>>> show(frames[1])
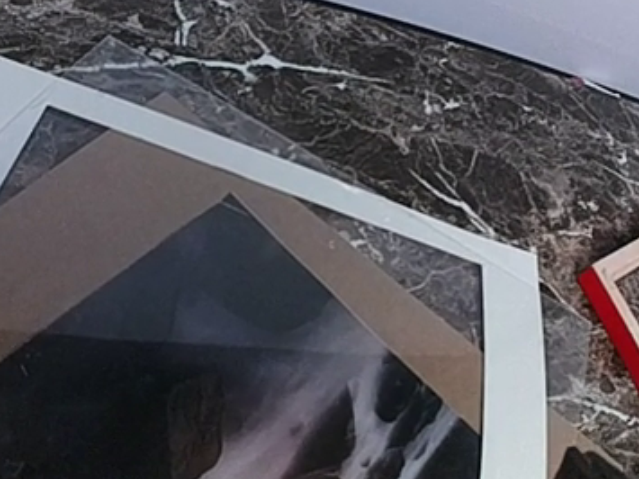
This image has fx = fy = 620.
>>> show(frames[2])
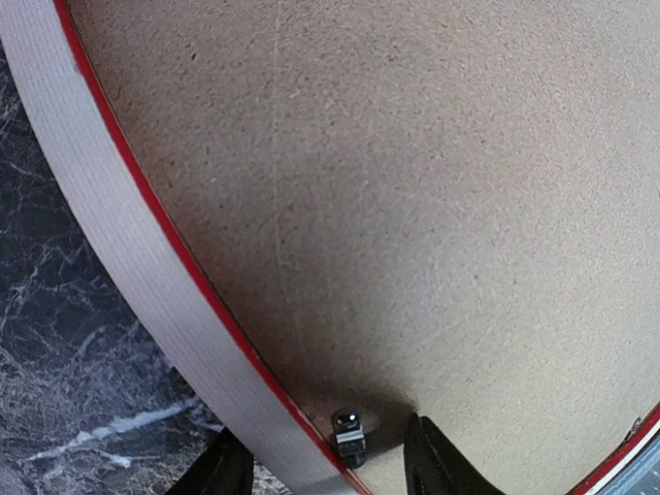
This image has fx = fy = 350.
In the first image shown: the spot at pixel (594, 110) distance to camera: 0.60 m
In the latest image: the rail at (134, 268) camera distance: 0.07 m
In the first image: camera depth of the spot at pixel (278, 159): 0.40 m
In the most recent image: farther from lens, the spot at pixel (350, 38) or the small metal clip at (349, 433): The small metal clip at (349, 433)
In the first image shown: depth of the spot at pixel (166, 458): 0.28 m
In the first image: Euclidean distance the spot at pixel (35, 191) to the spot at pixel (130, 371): 0.11 m
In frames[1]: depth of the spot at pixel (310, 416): 0.32 m
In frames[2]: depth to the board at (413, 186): 0.08 m
